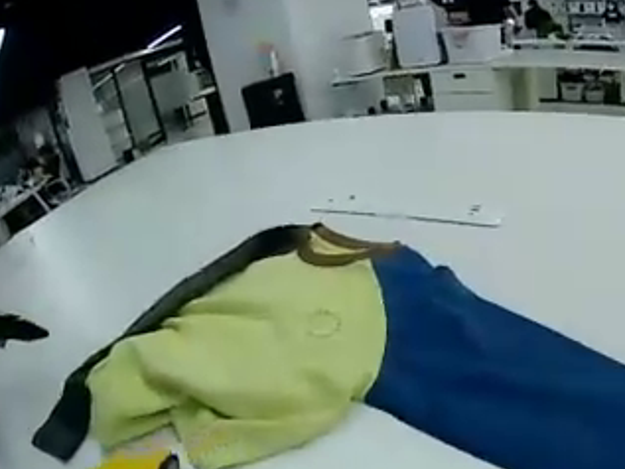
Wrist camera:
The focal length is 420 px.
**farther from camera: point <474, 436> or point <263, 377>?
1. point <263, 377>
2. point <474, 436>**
1

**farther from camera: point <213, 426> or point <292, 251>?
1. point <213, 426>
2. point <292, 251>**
2

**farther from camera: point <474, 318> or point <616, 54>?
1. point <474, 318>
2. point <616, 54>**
2

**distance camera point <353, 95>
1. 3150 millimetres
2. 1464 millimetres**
1

